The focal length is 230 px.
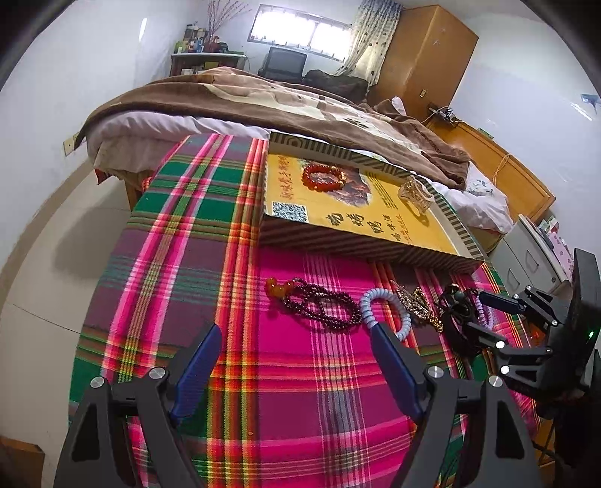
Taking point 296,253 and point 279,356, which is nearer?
point 279,356

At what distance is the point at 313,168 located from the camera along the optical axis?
323 millimetres

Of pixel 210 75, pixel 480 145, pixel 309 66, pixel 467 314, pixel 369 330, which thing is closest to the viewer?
pixel 369 330

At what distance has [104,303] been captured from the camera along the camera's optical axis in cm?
12.5

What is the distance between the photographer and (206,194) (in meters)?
0.23

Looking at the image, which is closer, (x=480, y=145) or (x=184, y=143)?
(x=184, y=143)

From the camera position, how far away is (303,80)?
189.7 centimetres

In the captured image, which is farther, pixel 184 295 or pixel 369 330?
pixel 369 330

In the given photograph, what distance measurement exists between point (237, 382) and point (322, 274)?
11.8cm

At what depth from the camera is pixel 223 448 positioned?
0.313ft

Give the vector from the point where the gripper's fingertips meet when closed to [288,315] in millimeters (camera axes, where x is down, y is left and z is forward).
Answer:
(4, 7, 39)

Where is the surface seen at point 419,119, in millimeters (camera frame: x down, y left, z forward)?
(-1381, -1170, 1675)

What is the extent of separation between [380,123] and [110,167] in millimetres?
1499

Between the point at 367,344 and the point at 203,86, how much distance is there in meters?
0.86

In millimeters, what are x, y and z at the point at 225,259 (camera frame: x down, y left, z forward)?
(-2, 60, 186)

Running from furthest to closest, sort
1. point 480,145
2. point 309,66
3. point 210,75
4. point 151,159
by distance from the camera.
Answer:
point 309,66 → point 480,145 → point 210,75 → point 151,159

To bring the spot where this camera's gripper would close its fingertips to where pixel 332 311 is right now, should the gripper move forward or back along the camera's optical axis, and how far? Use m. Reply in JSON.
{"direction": "forward", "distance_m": 0.052}

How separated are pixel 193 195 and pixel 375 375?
0.25 metres

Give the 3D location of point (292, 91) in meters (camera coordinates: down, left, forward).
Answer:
(-1.091, 0.035, 1.170)

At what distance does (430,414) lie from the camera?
0.170 feet

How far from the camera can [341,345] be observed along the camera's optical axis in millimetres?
163

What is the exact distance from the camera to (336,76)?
6.161 ft

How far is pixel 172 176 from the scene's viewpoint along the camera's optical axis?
0.24 meters

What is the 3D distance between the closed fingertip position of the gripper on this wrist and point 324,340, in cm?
4.4

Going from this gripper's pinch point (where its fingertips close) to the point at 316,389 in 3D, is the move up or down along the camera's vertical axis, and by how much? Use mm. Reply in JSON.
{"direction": "down", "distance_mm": 49}

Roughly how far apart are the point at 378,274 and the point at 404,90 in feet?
7.26

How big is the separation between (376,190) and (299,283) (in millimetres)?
245
